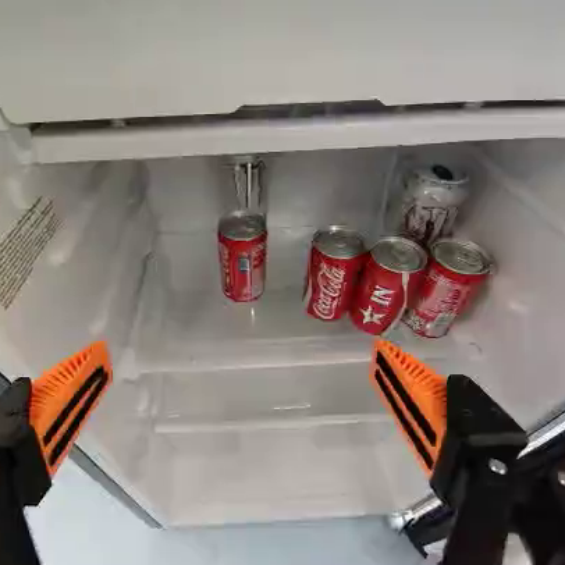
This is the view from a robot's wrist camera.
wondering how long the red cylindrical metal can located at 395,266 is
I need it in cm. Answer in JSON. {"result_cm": 11.0}
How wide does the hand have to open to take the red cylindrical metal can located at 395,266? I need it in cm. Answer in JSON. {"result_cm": 5.4}
